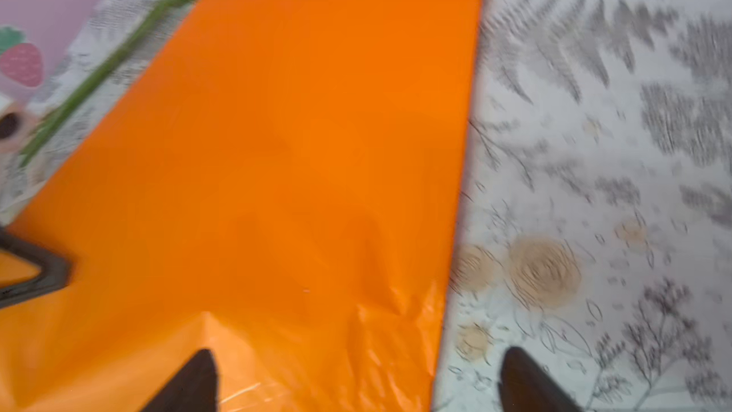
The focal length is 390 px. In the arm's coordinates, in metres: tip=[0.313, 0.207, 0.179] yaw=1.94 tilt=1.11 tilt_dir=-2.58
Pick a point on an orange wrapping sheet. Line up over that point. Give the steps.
Orange wrapping sheet: at (264, 100)
Spot straight below the gripper: (451, 407)
Offset right in the image ≈ -0.120 m
Offset up in the image ≈ 0.208 m
Image right, in the arm's axes = (cos(yaw), sin(yaw)) = (cos(1.94), sin(1.94)) = (-0.361, 0.933)
Image up, in the arm's axes = (-sin(yaw), cos(yaw)) = (-0.933, -0.361)
Move = offset right · image right + offset up · image up = -0.120 · (-0.361, 0.933) + 0.208 · (-0.933, -0.361) = (-0.151, -0.187) m
Target = tip + move = (0.313, 0.207) + (-0.151, -0.187) = (0.162, 0.020) m
Length of the move = √((-0.151)² + (-0.187)²) = 0.240 m
Lined up before moving (within 0.02 m)? 0.240 ≥ 0.02, so no
